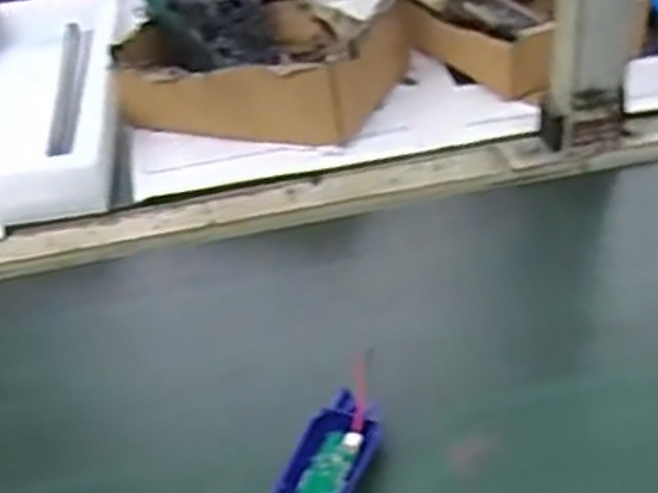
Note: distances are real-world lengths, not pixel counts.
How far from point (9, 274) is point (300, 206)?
0.23 meters

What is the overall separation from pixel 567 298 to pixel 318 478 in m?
0.35

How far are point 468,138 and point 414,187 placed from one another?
0.229 feet

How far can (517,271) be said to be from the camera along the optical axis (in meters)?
0.80

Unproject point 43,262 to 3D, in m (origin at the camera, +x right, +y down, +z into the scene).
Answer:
(-0.214, 0.013, 0.723)

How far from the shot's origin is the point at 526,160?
2.536ft

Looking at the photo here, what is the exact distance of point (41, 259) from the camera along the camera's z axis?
0.73 m

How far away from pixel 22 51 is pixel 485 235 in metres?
0.48

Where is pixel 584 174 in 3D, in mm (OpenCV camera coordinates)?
(196, -54, 793)

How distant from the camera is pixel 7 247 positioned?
0.73m

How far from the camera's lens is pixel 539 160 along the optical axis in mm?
775

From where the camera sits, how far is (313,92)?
78.0cm

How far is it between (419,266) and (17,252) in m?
0.31

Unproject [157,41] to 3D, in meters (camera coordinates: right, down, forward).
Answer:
(-0.151, -0.176, 0.869)

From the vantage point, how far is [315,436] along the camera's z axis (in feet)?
1.79

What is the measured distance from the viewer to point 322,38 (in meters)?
0.95

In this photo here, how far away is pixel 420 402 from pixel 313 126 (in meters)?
0.23

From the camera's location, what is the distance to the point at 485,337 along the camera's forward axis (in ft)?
2.61
